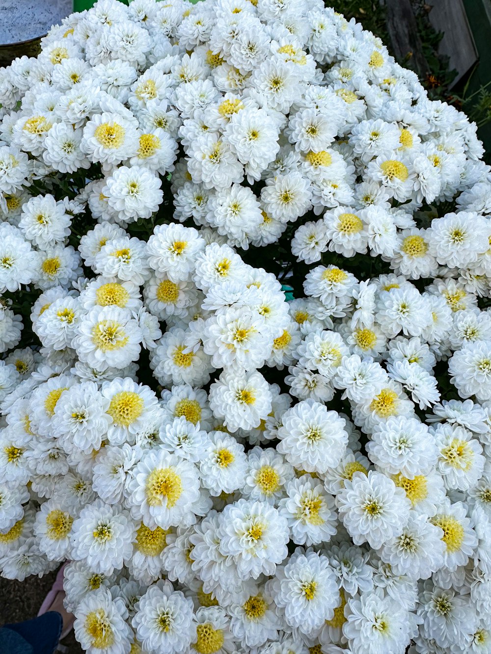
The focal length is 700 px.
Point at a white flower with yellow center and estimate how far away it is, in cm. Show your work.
Position in the image: (306, 590)
Opposite edges: (302, 548), (308, 634)
Size in the image = sqrt((308 - 302)^2 + (634 - 548)^2) = 86 px
Physical size ≈ 4.9 cm
Distance = focal length * physical size / size in the image = 700 * 4.9 / 86 = 39.9 cm
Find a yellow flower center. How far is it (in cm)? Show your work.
Position in the image: (99, 629)
Opposite edges: (93, 611), (105, 649)
Size in the image = sqrt((105 - 93)^2 + (649 - 611)^2) = 40 px
Physical size ≈ 2.4 cm
Distance = focal length * physical size / size in the image = 700 * 2.4 / 40 = 42.0 cm
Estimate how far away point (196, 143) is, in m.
0.489
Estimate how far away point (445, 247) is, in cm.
48.5
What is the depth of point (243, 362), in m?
0.421
